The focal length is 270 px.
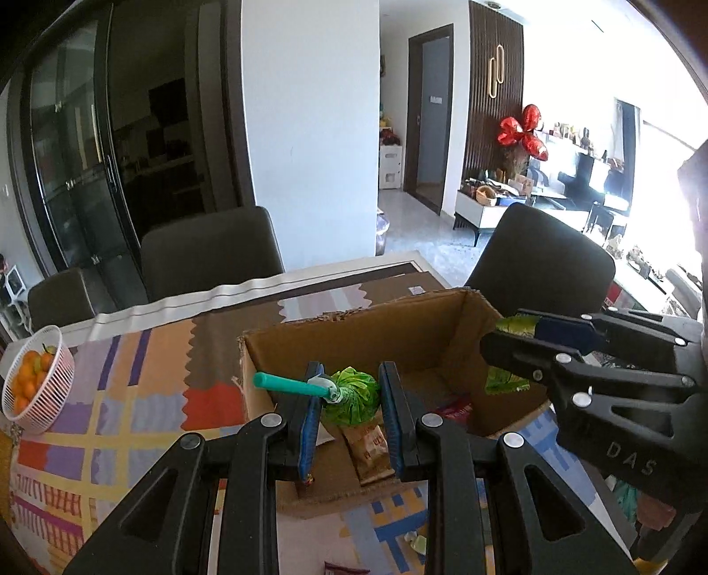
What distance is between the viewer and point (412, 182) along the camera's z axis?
3300 millimetres

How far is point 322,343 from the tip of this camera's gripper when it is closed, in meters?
0.122

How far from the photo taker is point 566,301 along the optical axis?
0.519m

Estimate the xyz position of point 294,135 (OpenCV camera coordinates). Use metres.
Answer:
(-0.245, -0.723, 1.010)

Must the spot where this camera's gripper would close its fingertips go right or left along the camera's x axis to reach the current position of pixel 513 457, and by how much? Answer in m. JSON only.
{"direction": "right", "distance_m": 0.046}

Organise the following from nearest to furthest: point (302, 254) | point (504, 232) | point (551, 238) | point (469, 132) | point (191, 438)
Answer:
point (191, 438) < point (551, 238) < point (504, 232) < point (302, 254) < point (469, 132)

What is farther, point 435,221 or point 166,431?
point 435,221

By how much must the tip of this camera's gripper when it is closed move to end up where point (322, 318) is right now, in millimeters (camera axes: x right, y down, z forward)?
(-24, -20, 103)

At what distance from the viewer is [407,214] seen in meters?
2.727

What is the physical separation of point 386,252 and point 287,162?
1184 mm

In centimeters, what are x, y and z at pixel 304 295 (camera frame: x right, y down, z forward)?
(-8.7, -1.0, 50.9)

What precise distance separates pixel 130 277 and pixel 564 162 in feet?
14.658

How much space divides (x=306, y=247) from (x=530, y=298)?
1083 mm

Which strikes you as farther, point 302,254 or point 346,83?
point 302,254

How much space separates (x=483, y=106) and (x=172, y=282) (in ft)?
8.393

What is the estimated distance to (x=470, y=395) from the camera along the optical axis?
0.298m

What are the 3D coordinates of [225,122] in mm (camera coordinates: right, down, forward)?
(-579, -820, 956)

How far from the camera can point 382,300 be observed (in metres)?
0.496

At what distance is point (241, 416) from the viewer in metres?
0.314

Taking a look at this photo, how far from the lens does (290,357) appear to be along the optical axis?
0.250 m

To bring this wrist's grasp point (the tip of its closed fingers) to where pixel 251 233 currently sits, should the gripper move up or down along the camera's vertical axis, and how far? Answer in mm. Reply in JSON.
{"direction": "up", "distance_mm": 198}

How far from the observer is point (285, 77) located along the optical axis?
82.6 centimetres

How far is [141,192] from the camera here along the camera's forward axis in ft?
7.719

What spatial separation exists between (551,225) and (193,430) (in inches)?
33.90

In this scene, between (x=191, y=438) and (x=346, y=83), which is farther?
(x=346, y=83)

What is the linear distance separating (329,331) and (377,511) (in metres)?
0.203

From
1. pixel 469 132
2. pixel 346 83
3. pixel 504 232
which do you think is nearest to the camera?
pixel 504 232
